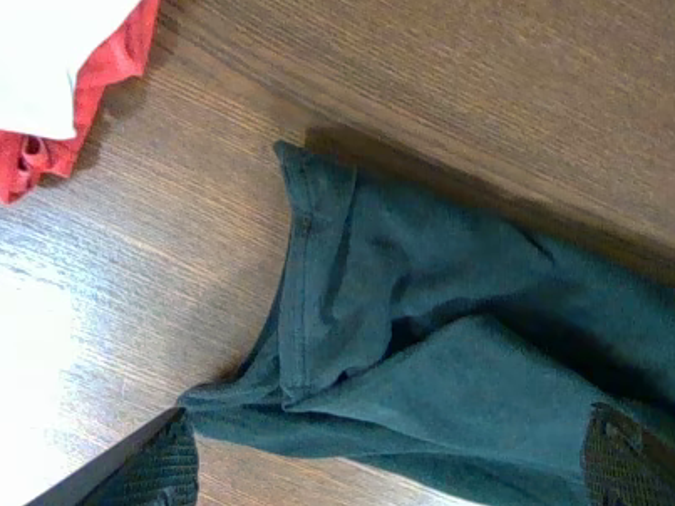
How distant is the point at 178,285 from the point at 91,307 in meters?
0.053

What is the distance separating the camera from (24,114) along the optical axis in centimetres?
26.3

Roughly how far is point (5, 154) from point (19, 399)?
0.504ft

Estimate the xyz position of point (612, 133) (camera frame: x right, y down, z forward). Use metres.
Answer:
(0.146, -0.064, 0.274)

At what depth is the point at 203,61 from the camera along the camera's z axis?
291 millimetres

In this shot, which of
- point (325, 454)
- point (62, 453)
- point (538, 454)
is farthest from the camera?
point (62, 453)

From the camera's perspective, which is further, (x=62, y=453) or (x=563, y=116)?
(x=62, y=453)

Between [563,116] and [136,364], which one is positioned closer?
[563,116]

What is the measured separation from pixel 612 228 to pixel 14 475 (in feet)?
1.274

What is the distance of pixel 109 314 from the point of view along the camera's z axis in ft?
1.076

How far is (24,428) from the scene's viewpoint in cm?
35.1

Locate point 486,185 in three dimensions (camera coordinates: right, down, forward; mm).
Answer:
(81, -37, 287)

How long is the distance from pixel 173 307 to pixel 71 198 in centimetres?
8.2

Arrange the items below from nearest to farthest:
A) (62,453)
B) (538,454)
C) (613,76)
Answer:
1. (613,76)
2. (538,454)
3. (62,453)

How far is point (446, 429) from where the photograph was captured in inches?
11.60

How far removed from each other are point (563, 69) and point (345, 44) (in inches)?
4.49

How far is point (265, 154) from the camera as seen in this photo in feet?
0.977

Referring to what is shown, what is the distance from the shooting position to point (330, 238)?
28.6 cm

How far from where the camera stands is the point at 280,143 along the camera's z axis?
11.43 inches

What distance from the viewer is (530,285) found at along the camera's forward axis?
0.941ft

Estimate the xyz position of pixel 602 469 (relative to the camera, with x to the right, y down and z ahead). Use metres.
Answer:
(0.044, 0.036, 0.086)

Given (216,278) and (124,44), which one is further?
(216,278)

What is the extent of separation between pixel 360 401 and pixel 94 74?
21.7 cm
